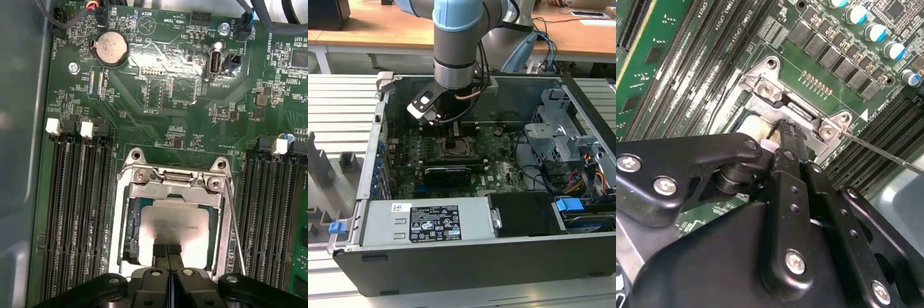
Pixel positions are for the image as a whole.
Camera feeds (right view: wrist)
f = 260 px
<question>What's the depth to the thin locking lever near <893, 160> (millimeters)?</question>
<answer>170 mm</answer>
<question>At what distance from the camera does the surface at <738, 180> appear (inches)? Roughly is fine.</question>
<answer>4 in</answer>
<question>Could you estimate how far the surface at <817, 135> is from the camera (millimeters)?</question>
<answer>160 mm</answer>
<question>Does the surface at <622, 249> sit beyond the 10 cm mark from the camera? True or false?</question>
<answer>false</answer>
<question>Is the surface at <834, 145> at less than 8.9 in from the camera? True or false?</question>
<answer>true</answer>
